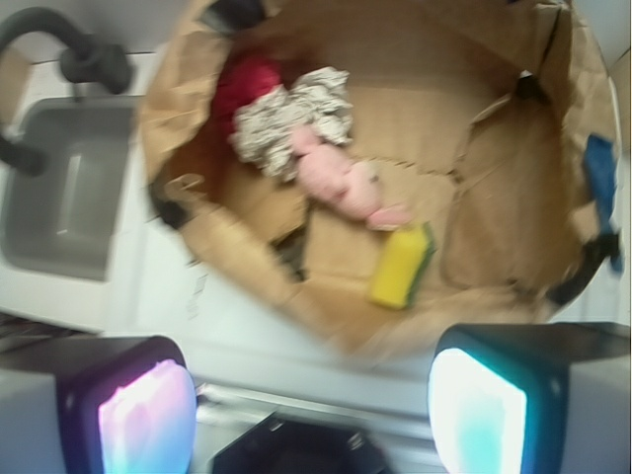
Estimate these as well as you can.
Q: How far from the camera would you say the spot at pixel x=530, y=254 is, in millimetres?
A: 228 mm
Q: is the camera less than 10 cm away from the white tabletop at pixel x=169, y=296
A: no
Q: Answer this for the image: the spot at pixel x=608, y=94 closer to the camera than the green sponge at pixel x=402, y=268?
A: yes
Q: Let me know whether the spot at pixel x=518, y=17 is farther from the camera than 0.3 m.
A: no
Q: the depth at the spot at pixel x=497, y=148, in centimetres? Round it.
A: 24 cm
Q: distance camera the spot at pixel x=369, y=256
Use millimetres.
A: 246 mm
